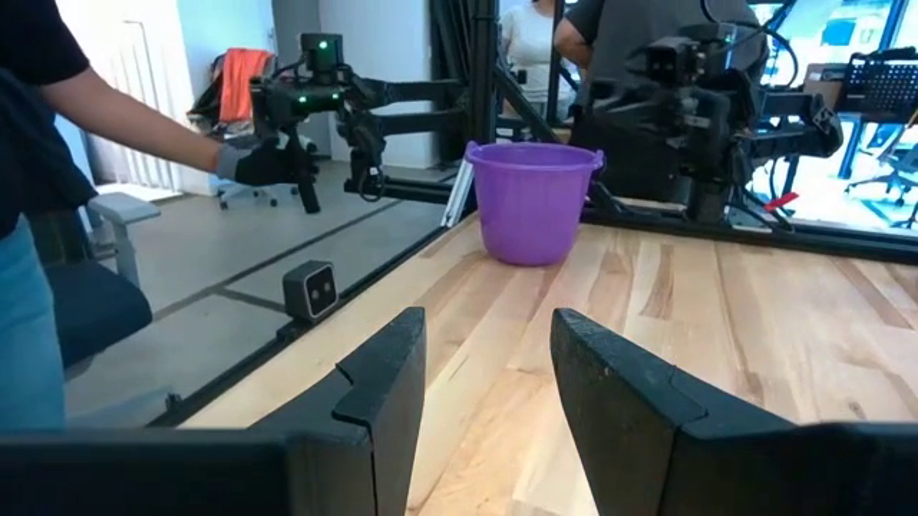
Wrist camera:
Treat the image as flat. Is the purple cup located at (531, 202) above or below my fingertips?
above
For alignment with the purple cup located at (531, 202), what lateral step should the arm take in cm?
7.3 centimeters to the right
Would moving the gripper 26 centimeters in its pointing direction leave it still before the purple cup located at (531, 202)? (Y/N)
Y
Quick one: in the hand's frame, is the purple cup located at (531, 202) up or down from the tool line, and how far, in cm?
7.3 centimeters down
